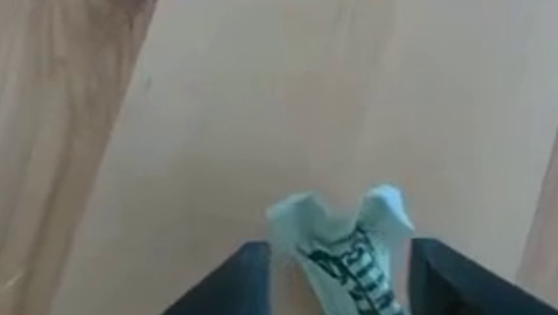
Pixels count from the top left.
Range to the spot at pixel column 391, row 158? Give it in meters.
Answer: 0.134
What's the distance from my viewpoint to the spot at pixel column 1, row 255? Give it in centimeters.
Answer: 11.4
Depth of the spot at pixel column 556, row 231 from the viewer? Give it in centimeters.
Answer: 14.4
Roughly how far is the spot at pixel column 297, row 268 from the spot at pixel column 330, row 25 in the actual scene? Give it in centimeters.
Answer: 4.7
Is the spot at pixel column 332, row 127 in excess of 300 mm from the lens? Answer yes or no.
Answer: No
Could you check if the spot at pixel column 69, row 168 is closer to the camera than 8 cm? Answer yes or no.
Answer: No
